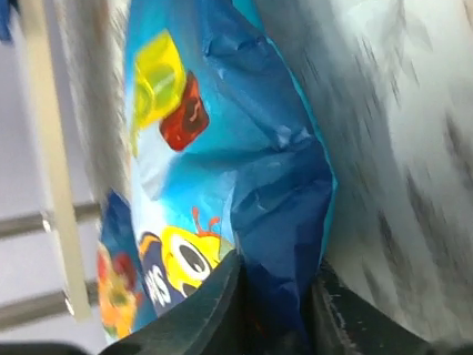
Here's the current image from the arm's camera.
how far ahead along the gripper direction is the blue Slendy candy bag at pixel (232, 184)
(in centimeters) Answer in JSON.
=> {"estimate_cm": 1.3}
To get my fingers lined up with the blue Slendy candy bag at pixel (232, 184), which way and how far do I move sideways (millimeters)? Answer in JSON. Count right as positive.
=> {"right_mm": -12}
